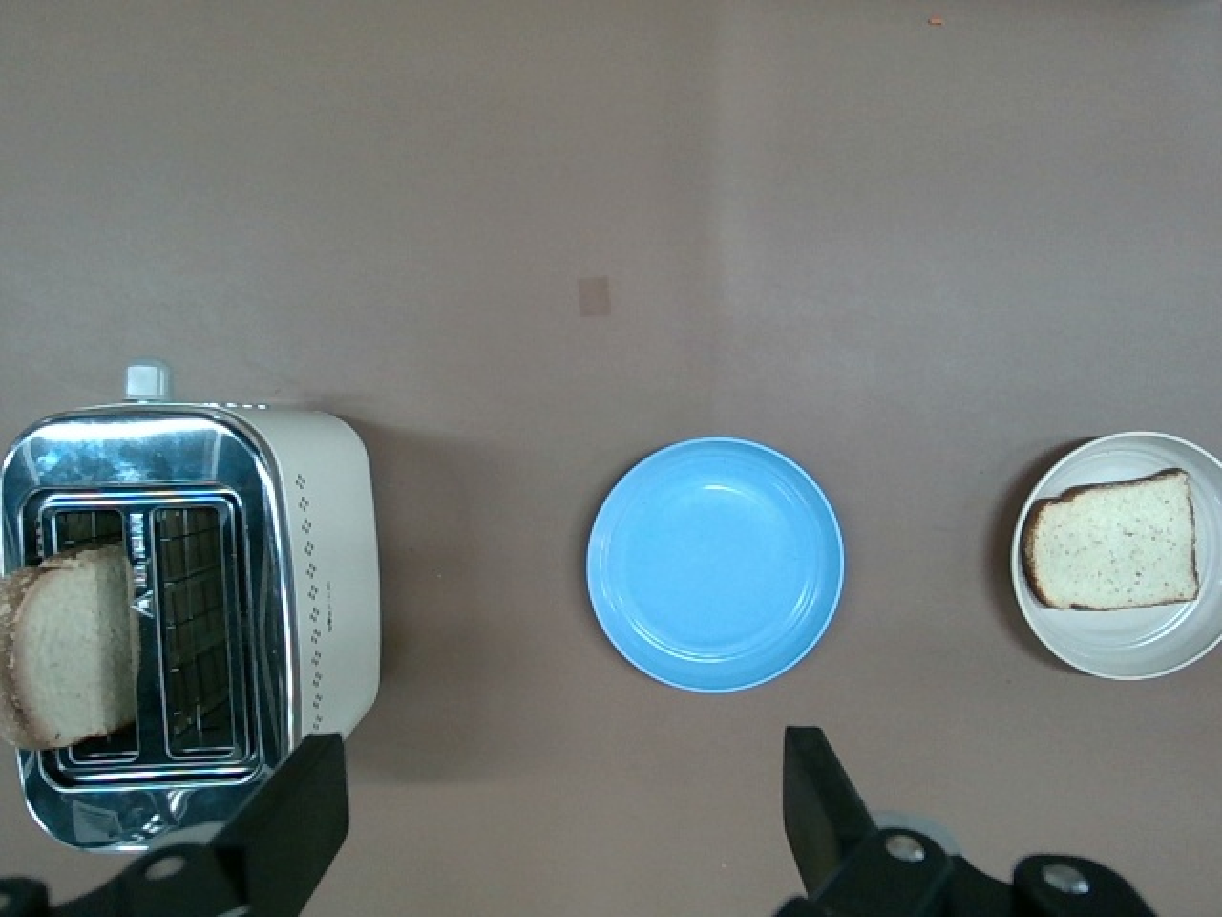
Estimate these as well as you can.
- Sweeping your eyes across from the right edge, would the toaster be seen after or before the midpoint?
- after
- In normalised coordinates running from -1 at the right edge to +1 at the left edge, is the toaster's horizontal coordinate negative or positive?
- positive
